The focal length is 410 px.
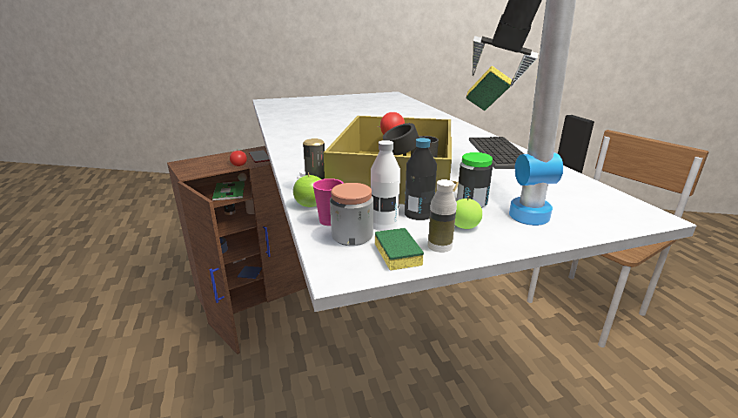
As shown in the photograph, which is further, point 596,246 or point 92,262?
point 92,262

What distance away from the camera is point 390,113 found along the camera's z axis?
120.7 centimetres

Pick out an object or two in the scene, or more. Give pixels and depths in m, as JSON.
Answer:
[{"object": "bottle", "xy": [442, 218], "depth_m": 0.756}, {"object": "keyboard", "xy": [498, 151], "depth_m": 1.318}, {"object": "jar", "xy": [475, 178], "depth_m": 0.925}]

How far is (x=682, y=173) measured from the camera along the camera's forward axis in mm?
1749

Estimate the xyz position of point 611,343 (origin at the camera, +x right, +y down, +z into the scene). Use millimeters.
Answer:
(1106, 614, 1857)

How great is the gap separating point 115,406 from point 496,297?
1.78 m

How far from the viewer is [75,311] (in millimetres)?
2059

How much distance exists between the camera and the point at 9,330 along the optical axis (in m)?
1.93

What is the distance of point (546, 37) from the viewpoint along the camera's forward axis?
77.4 cm

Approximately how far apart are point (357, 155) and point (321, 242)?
0.24m

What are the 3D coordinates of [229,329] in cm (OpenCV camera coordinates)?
(-60.6, 52.3, 176.5)

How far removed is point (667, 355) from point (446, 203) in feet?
5.58

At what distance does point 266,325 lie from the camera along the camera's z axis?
1.97m

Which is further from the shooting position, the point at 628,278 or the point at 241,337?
the point at 628,278

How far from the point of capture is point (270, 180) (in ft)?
6.15

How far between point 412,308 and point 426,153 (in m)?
1.37

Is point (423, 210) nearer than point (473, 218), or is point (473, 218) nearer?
point (473, 218)

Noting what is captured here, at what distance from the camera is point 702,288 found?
2229mm
